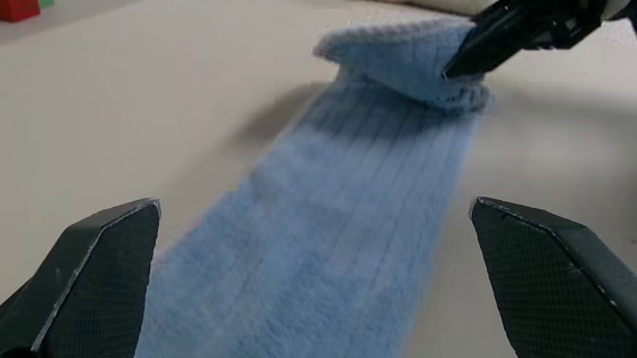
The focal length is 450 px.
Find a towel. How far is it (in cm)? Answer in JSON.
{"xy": [282, 304], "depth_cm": 18.4}
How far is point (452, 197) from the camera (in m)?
0.26
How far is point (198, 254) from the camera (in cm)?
20.4
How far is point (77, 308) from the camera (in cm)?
6.4
